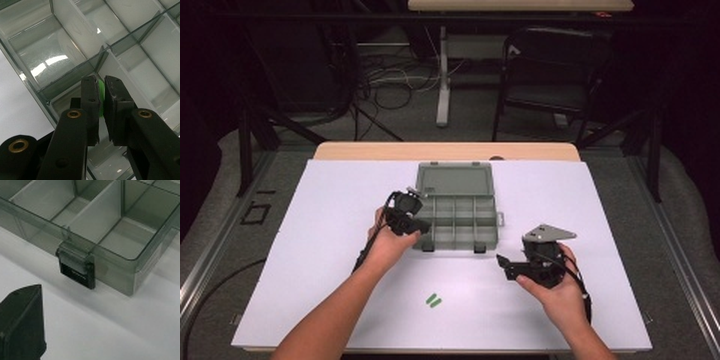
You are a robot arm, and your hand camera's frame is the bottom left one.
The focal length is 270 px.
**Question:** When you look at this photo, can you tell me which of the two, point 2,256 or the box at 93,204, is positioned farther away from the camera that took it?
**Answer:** Point 2,256.

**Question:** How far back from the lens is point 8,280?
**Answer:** 20.3 cm.

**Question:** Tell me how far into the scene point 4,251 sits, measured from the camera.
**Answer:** 21.9 cm.

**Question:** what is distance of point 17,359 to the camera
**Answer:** 7.2 cm.

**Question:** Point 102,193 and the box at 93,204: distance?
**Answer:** 1.0 cm.

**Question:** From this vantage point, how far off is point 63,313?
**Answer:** 18.2 cm.

